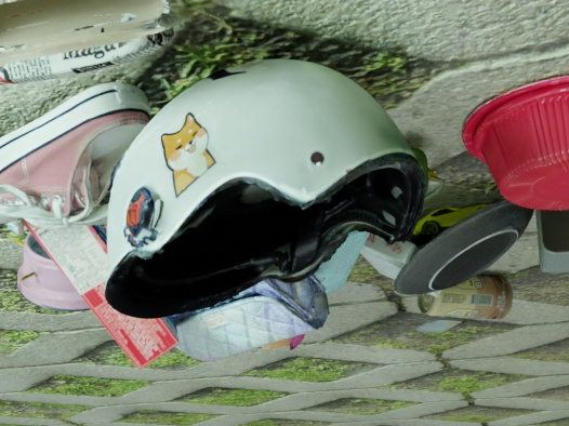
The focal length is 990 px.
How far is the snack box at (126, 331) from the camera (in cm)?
103.2
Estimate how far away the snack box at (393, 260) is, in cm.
117.9
